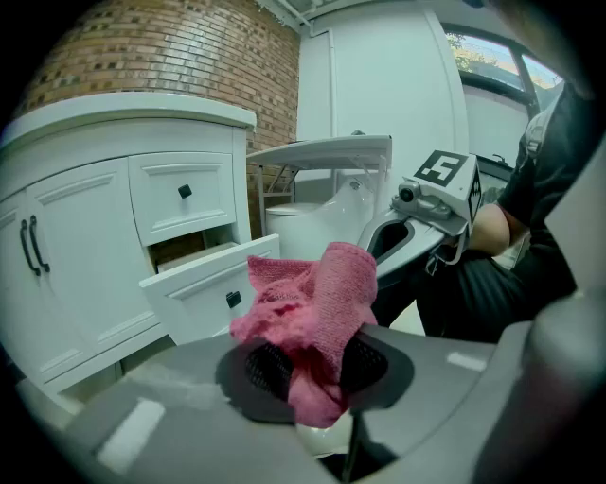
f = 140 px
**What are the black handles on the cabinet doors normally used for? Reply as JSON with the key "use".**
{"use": "pulling the doors open and closed"}

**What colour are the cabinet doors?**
White

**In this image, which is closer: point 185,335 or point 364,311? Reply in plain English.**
Going with point 364,311.

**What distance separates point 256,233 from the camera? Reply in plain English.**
Somewhere near 112.3 cm.

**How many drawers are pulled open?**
One drawer is pulled open.

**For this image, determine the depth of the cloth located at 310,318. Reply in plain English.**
About 7.0 cm from the camera.

